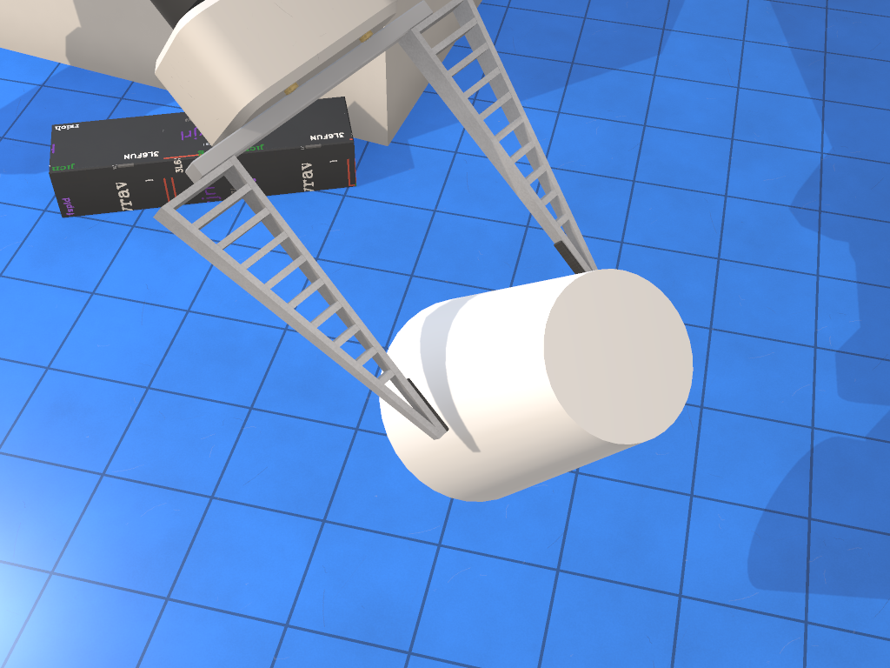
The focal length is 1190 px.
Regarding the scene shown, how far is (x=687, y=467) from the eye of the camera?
24.46 inches

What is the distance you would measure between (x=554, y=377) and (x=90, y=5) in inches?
22.38

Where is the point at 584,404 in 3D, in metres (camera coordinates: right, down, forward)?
(0.043, 0.022, 0.363)

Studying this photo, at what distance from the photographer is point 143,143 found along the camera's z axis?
0.734 metres

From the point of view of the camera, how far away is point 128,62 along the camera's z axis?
2.710 ft

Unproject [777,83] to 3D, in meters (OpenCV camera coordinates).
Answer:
(0.237, -0.179, 0.847)

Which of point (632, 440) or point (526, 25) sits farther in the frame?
point (526, 25)

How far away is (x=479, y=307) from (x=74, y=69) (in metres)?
0.547

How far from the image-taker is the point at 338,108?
2.493 ft

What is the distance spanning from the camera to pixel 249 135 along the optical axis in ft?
1.249

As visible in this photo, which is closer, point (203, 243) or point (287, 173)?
point (203, 243)

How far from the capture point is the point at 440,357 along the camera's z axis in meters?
0.412

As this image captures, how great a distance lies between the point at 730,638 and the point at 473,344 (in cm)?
24.6

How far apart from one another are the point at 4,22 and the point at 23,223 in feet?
0.625

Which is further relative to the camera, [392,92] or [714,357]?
[392,92]

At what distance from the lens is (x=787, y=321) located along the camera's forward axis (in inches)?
27.25

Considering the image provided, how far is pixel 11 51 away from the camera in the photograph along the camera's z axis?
0.859m
